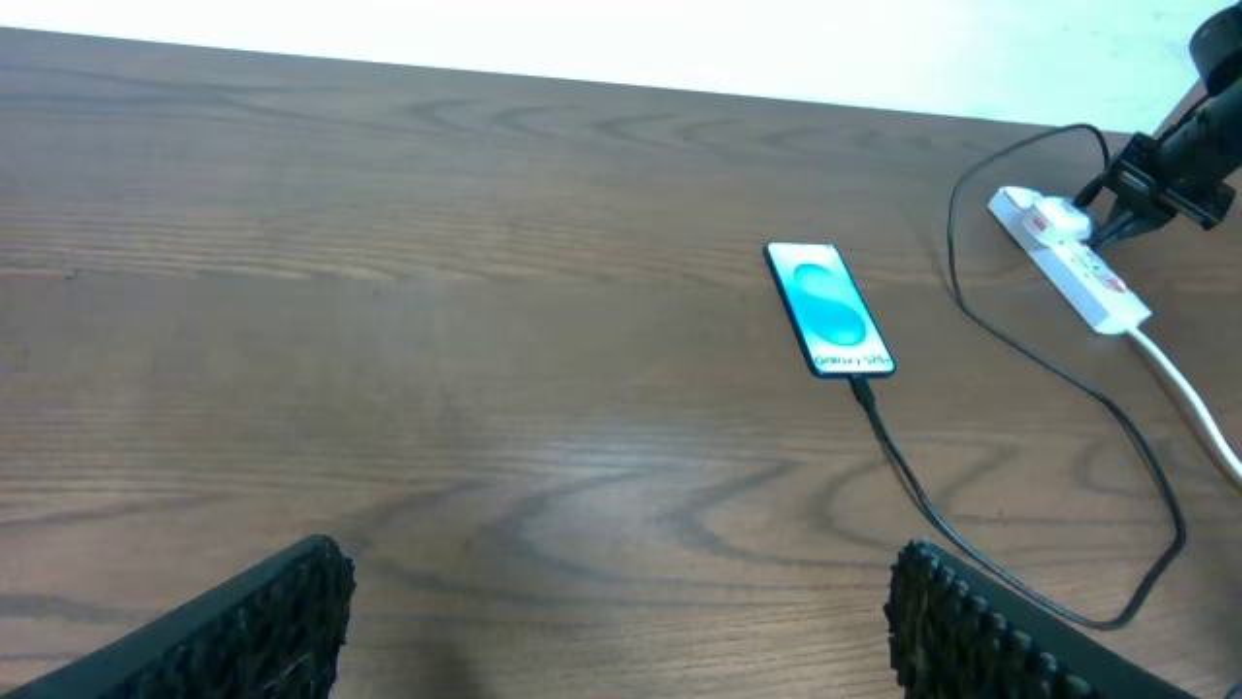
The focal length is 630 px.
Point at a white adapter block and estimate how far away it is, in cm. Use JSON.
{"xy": [1041, 220], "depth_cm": 64.8}
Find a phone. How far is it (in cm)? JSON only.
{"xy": [847, 352], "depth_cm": 51.8}
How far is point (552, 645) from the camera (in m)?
0.340
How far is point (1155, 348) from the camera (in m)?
0.593
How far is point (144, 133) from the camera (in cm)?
54.6
